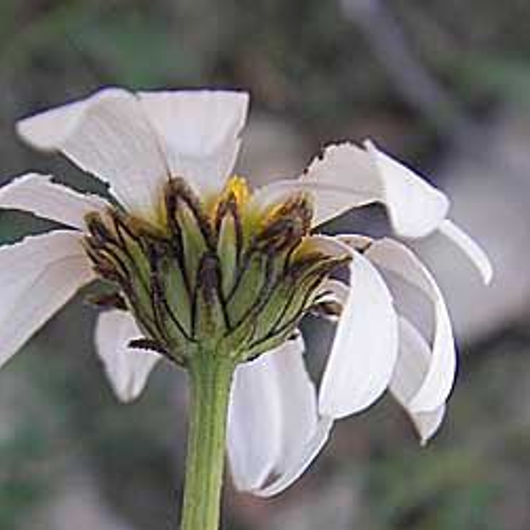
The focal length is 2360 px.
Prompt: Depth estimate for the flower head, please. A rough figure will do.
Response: 15 cm

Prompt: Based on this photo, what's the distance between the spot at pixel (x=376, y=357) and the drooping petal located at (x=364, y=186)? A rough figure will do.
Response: 1 cm

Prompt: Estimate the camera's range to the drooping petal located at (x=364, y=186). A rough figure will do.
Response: 14 cm

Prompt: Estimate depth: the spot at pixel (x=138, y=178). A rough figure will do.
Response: 14 cm

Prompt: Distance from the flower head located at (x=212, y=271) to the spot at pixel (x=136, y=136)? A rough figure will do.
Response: 1 cm

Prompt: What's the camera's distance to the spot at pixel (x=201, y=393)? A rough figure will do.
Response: 14 cm

